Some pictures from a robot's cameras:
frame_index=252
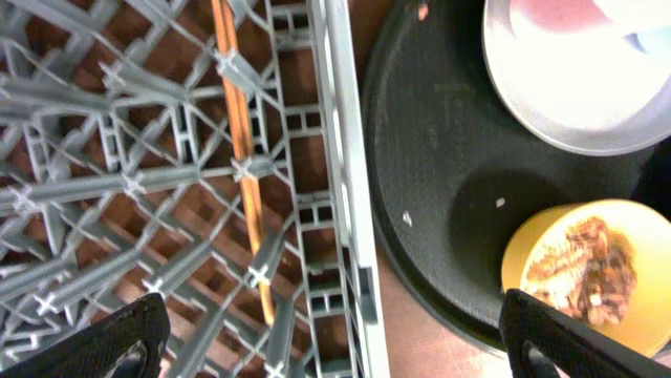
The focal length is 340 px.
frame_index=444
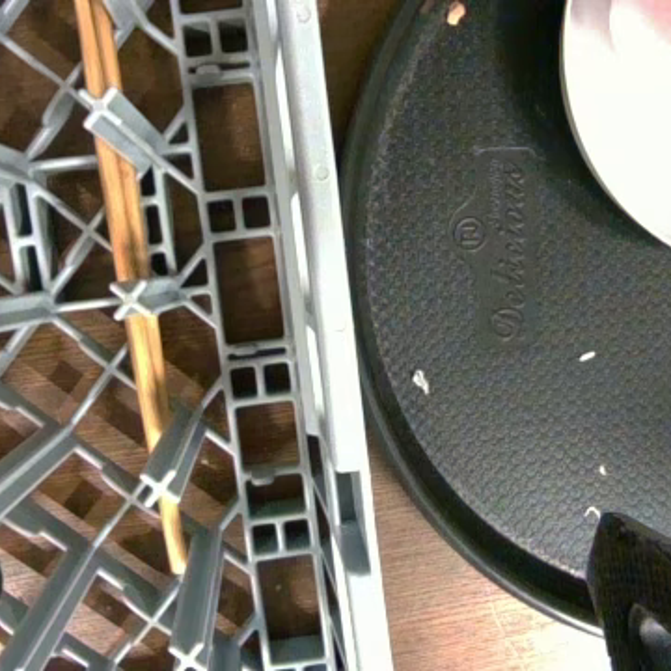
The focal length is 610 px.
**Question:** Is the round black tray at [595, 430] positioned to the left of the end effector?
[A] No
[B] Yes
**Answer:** A

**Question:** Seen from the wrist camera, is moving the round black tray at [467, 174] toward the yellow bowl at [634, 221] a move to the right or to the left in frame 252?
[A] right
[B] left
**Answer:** A

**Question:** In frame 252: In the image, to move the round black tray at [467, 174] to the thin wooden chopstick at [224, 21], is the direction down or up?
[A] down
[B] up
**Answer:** B

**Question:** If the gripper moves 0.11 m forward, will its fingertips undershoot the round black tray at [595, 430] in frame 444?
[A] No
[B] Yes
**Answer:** B

